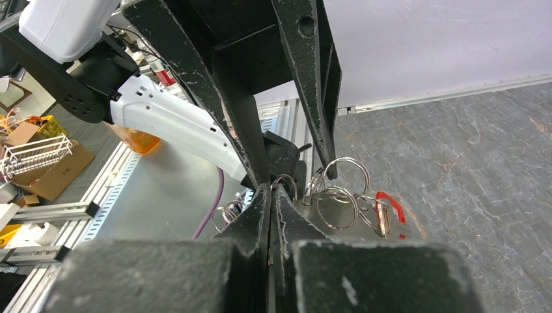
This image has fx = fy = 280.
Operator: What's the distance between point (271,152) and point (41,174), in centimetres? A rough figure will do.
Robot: 254
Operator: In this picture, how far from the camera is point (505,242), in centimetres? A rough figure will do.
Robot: 36
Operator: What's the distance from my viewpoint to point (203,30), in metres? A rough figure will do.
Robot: 0.15
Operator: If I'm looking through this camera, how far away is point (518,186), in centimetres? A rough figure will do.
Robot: 40
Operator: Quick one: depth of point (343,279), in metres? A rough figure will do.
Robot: 0.03
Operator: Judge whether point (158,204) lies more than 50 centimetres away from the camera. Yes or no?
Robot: Yes
